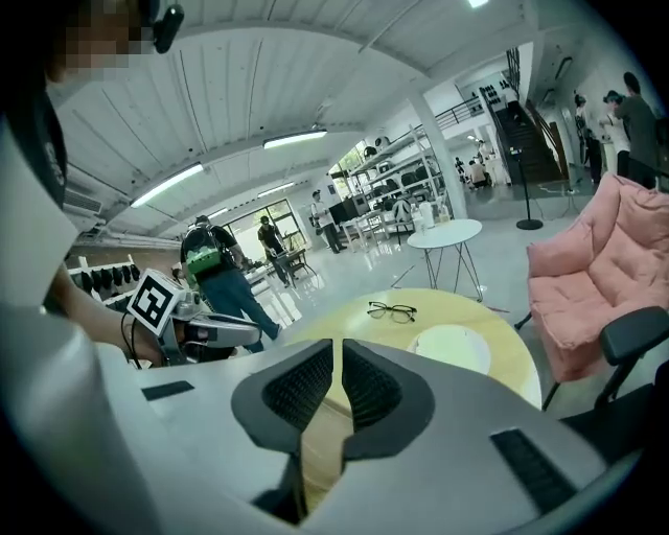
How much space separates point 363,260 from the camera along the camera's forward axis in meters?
3.04

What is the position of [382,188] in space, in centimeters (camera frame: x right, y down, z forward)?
(103.1, -164.0, 326.2)

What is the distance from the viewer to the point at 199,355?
15.9 centimetres

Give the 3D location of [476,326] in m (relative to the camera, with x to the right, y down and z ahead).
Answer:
(0.286, 0.131, 0.246)

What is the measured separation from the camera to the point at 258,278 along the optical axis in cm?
179.4

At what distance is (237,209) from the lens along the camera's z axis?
4.26 meters

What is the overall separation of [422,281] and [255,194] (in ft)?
16.01

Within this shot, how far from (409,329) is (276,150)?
398.2cm

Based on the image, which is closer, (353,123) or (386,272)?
(386,272)

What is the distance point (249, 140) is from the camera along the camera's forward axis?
2099 millimetres

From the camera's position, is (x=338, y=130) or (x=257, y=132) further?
(x=338, y=130)

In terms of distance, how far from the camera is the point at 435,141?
6.837ft

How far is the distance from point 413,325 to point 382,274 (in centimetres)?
192.0

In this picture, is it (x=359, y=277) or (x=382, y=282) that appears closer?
(x=382, y=282)

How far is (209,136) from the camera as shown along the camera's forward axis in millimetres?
1554

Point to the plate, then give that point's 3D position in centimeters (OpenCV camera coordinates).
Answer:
[450, 349], at (19.4, 14.9, 21.4)

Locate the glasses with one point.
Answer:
(391, 311)

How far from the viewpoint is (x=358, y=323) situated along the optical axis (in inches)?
16.95

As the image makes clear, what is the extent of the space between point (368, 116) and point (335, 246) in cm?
328.9
